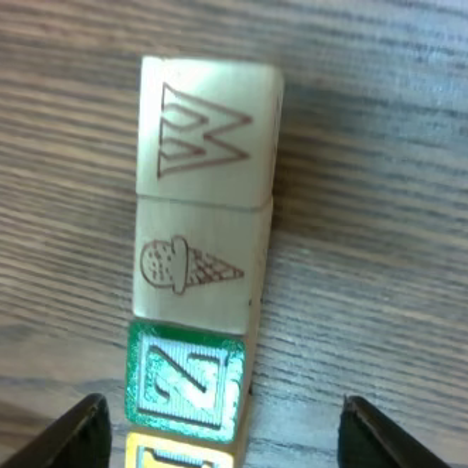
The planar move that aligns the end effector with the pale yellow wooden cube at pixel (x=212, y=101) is 0.1 inches to the left and 2.4 inches up.
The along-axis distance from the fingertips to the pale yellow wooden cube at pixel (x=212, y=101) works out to 1.2 inches.
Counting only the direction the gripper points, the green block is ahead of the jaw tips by 0.8 inches.
